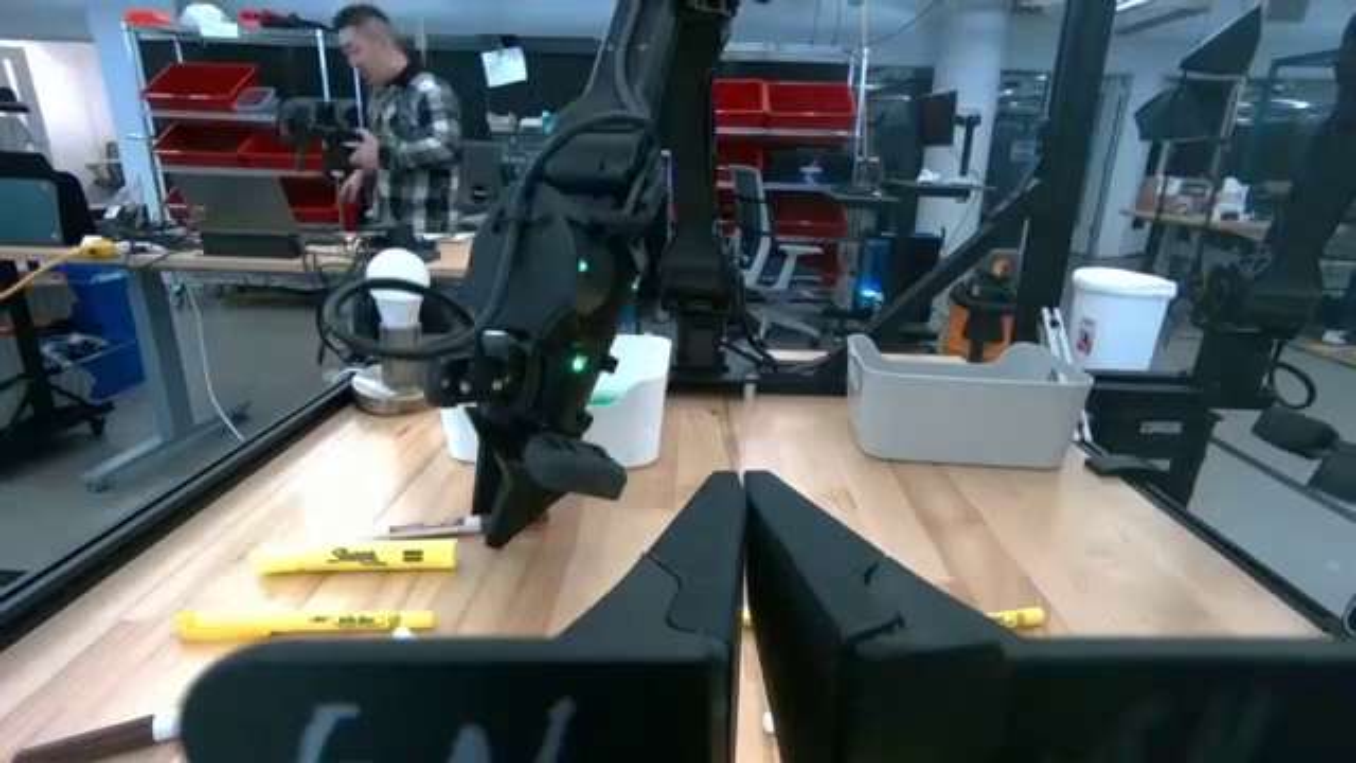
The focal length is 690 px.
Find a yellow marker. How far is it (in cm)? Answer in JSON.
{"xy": [369, 554], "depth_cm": 43.1}
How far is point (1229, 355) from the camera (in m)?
0.76
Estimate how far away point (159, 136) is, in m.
3.62
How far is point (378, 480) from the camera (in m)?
0.55
